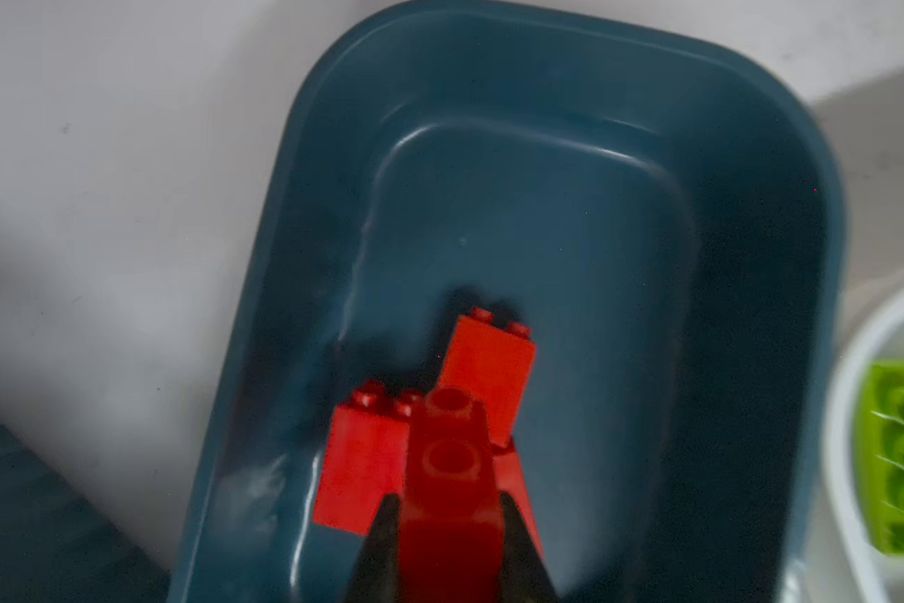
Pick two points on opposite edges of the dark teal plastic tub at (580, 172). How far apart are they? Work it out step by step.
Physical size ~ 16.3 cm
Opposite edges: (235, 322), (817, 424)
Size in the image = sqrt((817 - 235)**2 + (424 - 322)**2) = 591 px
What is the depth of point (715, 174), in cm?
17.2
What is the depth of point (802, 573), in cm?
12.3
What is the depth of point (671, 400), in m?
0.185
